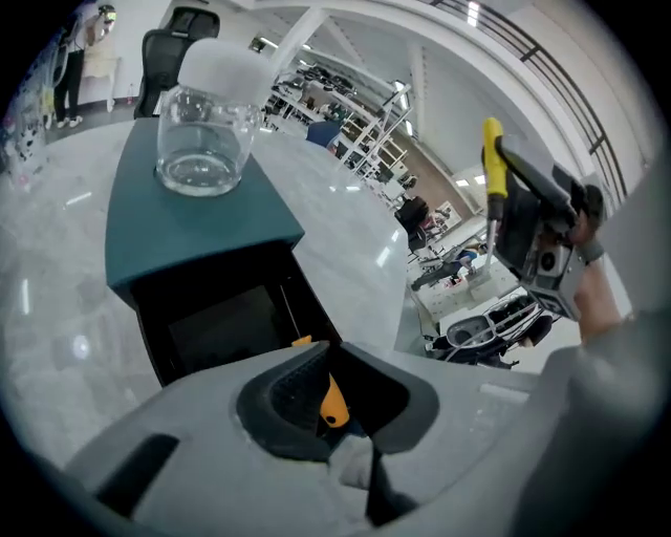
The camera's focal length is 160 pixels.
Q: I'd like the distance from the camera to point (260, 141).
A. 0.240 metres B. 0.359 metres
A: B.
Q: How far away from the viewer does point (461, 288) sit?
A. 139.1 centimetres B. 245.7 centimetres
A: B.
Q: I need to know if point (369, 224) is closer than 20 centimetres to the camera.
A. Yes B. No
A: B.
